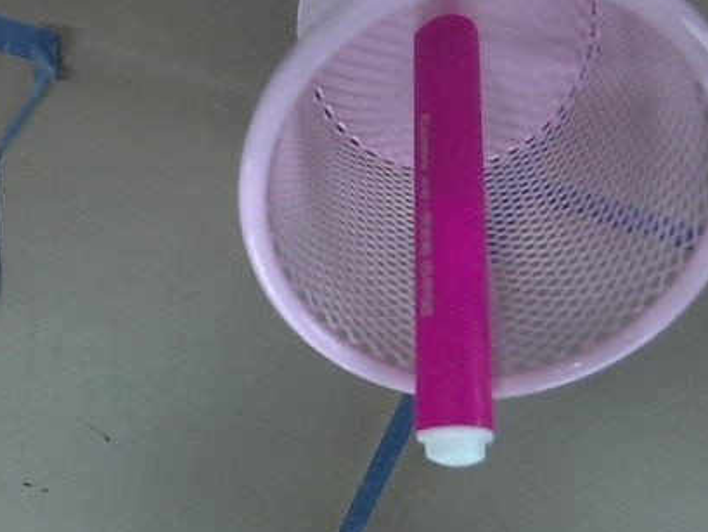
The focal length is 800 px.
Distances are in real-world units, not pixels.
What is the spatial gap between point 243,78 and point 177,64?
0.018 m

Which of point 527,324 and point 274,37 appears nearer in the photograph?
point 527,324

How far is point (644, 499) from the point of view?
32.6 cm

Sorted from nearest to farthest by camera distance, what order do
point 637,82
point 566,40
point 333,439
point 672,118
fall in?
point 672,118 < point 637,82 < point 566,40 < point 333,439

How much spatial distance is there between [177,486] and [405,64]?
198 mm

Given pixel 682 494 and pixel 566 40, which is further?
pixel 682 494

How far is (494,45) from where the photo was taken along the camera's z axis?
21.7 centimetres

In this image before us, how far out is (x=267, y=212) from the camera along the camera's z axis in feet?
0.479

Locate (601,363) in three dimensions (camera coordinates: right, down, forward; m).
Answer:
(0.050, 0.019, 0.160)

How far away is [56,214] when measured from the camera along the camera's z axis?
0.254m

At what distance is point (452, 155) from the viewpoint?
0.171 meters

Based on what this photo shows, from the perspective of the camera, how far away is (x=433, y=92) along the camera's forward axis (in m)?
0.178

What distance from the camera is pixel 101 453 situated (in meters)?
0.314

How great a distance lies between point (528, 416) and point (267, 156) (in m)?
0.196

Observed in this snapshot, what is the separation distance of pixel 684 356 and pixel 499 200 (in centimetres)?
11.3

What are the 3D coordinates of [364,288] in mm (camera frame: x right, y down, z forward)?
(2, 5, 181)

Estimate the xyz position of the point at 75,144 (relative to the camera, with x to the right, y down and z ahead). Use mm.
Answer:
(-82, -36, 241)

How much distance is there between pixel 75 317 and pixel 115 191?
54 millimetres

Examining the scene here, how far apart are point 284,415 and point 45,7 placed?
6.30 inches

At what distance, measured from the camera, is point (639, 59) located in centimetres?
17.6

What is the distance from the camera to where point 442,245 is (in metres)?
0.163

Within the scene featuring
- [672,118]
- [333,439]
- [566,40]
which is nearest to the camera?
[672,118]

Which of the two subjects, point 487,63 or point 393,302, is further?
point 487,63
